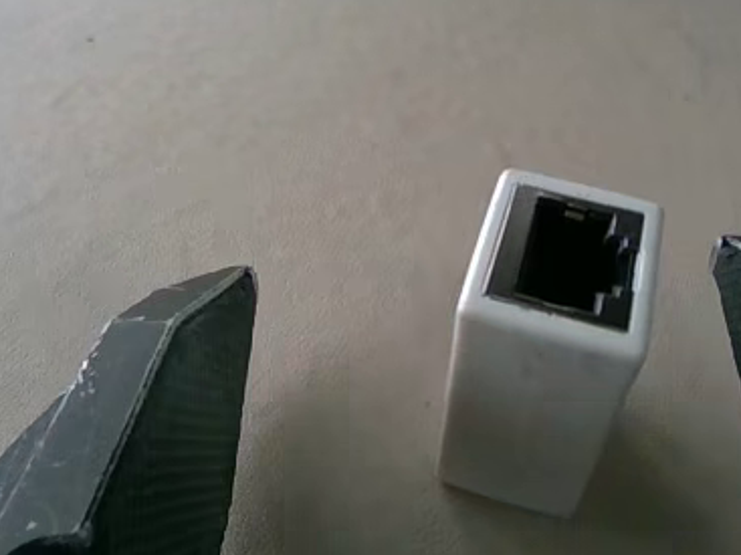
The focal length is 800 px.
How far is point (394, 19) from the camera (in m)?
0.172
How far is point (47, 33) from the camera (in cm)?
16.5
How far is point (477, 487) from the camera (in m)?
0.099
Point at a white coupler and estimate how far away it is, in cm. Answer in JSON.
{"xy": [554, 338], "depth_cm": 7.7}
